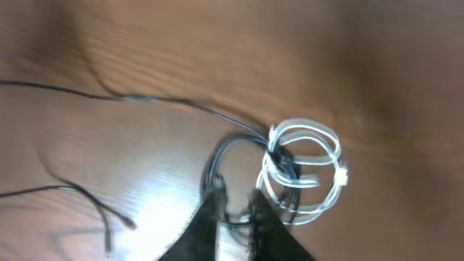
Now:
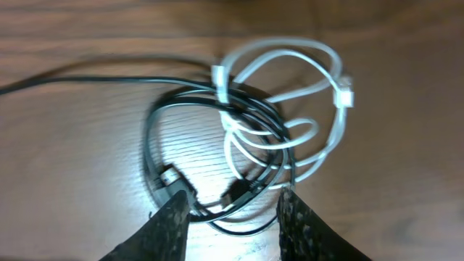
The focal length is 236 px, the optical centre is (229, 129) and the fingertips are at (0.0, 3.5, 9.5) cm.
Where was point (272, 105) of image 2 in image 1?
[296, 165]
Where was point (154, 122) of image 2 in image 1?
[225, 147]
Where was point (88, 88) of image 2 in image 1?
[198, 114]
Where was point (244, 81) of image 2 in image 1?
[284, 145]
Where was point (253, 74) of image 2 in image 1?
[291, 142]
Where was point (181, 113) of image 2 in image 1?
[243, 148]
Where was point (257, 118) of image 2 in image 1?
[285, 168]
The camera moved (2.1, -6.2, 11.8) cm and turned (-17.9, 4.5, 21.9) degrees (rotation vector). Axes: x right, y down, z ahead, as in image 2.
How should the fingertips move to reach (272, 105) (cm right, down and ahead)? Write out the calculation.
Match in image 1: (296, 165)
Lens distortion: small
Corrected for the turn = (296, 165) rotated by (17.9, -4.5, -21.9) degrees = (272, 68)
Shift in y = 68 - 105 = -37 px
Pixels from centre = 68 - 129 = -61 px
Depth = (focal length * move down - pixels from centre * move ahead) / shift = (236 * (-6.2) - (-61) * 11.8) / (-37) = (-1463.2 - (-719.8)) / (-37) = -743.4 / (-37) = 20.1 cm
Right of the camera = (x - centre x) * depth / focal length = (272 - 229) * 20.1 / 236 = 3.7 cm
Down from the camera = (y - centre y) * depth / focal length = (105 - 129) * 20.1 / 236 = -2.0 cm
Offset = (right, down, depth) - fingertips = (3.7, -2.0, 20.1) - (0.0, 3.5, 9.5) = (3.7, -5.5, 10.6) cm
Between the fingers? no
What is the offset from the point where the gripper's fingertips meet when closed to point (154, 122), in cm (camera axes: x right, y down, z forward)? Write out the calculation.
Match in image 1: (225, 147)
Lens distortion: small
Corrected for the turn = (225, 147) rotated by (17.9, -4.5, -21.9) degrees = (199, 78)
Shift in x = 199 - 154 = 45 px
Pixels from centre = 199 - 229 = -30 px
Depth = (focal length * move right - pixels from centre * move ahead) / shift = (236 * 2.1 - (-30) * 11.8) / 45 = (495.6 - (-354)) / 45 = 849.6 / 45 = 18.9 cm
Right of the camera = (x - centre x) * depth / focal length = (154 - 229) * 18.9 / 236 = -6.0 cm
Down from the camera = (y - centre y) * depth / focal length = (122 - 129) * 18.9 / 236 = -0.6 cm
Offset = (right, down, depth) - fingertips = (-6.0, -0.6, 18.9) - (0.0, 3.5, 9.5) = (-6.0, -4.1, 9.4) cm
Between the fingers? no
